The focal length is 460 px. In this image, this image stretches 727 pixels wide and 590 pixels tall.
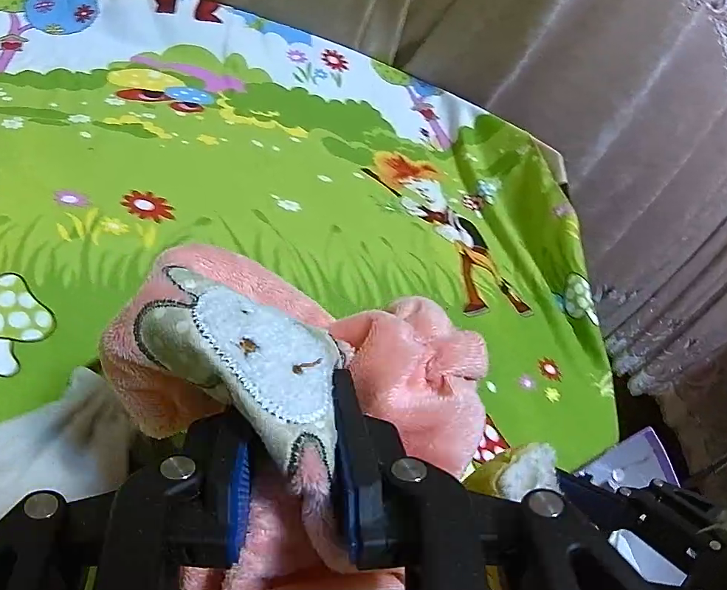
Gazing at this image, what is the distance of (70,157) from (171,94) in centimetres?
17.2

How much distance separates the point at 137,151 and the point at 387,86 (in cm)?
44.6

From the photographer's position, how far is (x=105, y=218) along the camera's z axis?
0.904 ft

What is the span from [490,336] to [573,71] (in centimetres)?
51.0

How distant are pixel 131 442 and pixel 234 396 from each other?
125 millimetres

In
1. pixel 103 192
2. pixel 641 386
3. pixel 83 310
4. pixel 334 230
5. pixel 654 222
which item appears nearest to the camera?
pixel 83 310

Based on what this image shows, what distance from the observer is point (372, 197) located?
468 mm

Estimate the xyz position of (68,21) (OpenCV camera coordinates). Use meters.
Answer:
(-0.351, -0.338, 0.395)

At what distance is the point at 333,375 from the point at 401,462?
0.107 feet

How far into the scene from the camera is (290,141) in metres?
0.468

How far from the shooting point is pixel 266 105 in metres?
0.499

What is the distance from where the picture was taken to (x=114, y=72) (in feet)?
1.303

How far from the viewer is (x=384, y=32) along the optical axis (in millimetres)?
612

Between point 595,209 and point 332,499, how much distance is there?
98.1 centimetres

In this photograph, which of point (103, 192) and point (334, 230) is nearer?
point (103, 192)

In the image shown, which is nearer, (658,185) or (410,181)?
(410,181)

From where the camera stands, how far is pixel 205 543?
0.207 feet

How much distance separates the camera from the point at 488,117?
625mm

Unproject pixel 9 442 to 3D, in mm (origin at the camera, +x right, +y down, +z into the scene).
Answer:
(-151, 70, 148)

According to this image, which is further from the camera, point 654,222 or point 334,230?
point 654,222

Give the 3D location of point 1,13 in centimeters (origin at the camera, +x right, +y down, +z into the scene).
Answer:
(-42.2, -33.8, 33.4)

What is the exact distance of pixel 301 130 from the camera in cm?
49.9

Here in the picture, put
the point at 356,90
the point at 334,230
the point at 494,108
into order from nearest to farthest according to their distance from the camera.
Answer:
the point at 334,230, the point at 356,90, the point at 494,108
